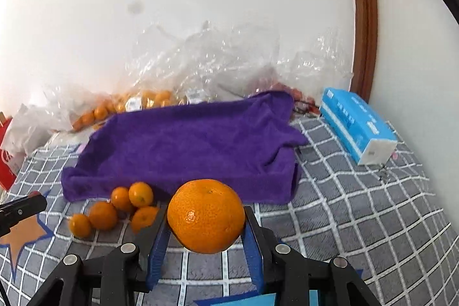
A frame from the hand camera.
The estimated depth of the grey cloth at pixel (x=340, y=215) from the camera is 19 centimetres.
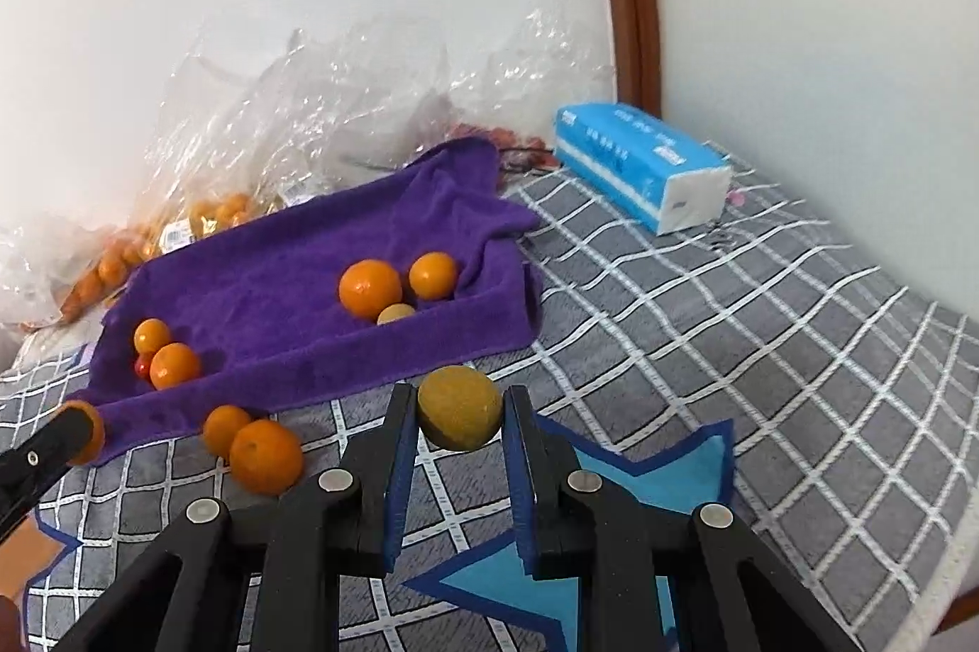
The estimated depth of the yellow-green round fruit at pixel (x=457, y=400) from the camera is 11 centimetres.
